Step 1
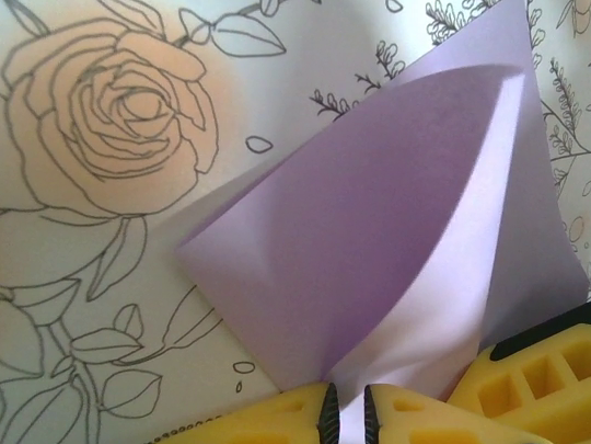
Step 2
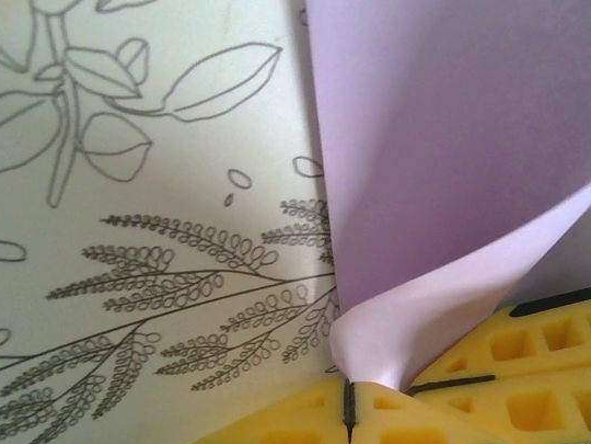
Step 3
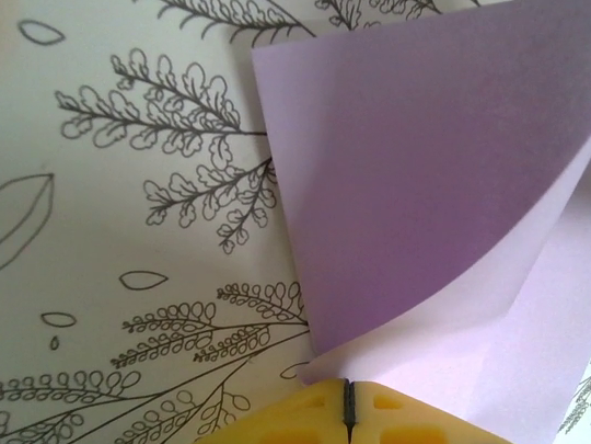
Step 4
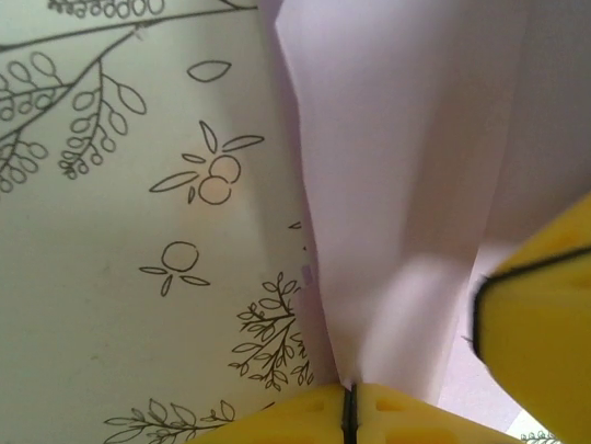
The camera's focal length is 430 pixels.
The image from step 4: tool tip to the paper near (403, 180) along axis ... 11 millimeters.
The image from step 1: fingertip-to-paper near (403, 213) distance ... 43 millimeters.
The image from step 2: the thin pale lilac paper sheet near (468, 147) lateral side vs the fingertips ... Right.
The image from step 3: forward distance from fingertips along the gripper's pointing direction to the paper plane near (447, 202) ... 12 millimeters.
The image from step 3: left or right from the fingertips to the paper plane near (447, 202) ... Right.
